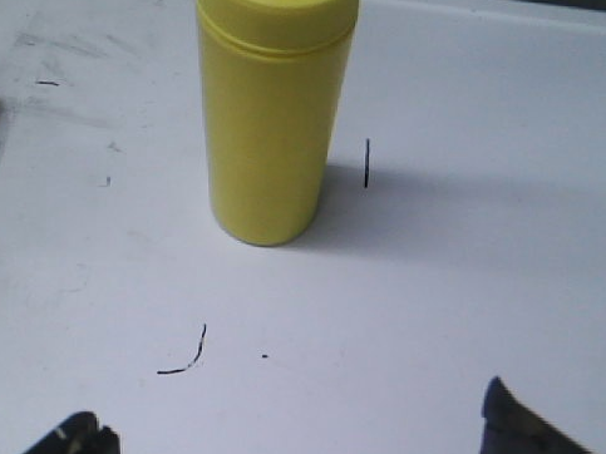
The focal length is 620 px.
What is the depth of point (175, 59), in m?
0.415
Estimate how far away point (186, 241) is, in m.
0.354
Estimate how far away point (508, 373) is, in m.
0.332
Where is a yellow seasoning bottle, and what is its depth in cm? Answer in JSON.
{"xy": [275, 52], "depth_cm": 22.0}
